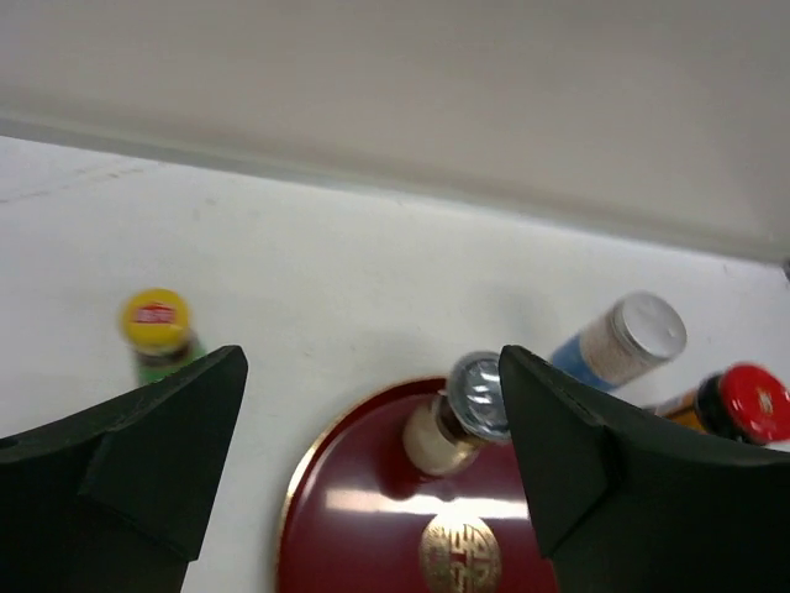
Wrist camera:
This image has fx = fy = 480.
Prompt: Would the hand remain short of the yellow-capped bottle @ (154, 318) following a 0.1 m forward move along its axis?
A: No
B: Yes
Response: A

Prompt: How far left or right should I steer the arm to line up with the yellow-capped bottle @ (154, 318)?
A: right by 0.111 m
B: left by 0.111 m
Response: B

